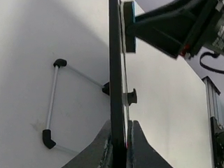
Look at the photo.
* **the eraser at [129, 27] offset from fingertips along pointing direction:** 0.240 m
